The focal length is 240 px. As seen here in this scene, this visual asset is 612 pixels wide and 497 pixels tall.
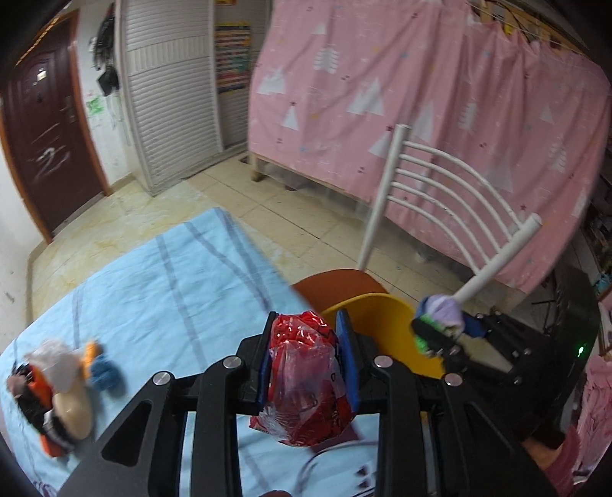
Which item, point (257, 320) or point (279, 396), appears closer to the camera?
point (279, 396)

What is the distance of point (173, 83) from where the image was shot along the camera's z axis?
3.705ft

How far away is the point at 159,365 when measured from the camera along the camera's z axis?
0.595 feet

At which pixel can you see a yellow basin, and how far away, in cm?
(383, 317), 42.3 cm

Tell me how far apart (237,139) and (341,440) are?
2.38 m

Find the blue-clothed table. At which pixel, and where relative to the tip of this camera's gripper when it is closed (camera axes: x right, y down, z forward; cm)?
(153, 290), offset (-18.1, 0.0, 10.2)

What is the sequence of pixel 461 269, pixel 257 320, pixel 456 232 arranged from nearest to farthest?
1. pixel 257 320
2. pixel 456 232
3. pixel 461 269

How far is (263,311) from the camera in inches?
9.16

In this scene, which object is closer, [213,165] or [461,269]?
[461,269]

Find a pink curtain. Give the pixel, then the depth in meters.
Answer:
[421, 95], 0.788 meters

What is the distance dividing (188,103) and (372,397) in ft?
6.66

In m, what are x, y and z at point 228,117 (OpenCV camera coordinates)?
(-0.718, -1.299, 1.754)

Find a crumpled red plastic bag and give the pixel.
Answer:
(302, 382)

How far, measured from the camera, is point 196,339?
0.675 feet

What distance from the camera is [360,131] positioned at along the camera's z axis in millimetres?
1051

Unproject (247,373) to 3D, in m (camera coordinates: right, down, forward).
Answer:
(-0.021, 0.040, 0.074)

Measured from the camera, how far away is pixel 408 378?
2.60 inches

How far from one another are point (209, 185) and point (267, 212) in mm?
610

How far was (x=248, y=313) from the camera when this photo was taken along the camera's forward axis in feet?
0.75

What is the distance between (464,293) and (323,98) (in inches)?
46.00

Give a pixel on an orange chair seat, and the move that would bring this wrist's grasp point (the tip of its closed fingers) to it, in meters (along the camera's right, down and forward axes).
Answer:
(333, 283), offset (0.074, 0.028, 0.534)

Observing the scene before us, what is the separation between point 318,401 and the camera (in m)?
0.08
